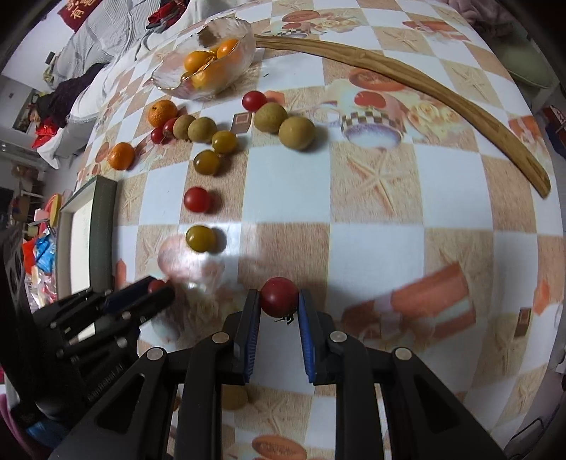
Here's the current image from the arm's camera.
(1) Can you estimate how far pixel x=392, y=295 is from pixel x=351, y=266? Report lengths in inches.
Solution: Somewhere around 1.4 in.
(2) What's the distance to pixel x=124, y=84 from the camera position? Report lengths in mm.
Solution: Estimated at 298 mm.
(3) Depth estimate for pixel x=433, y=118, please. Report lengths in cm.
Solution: Depth: 12.1 cm.
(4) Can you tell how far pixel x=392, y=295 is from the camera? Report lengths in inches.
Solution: Pixel x=392, y=295 sits about 4.9 in away.
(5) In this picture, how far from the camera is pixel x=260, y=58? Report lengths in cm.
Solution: 18.1 cm.
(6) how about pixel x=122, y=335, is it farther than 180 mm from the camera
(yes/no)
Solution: no
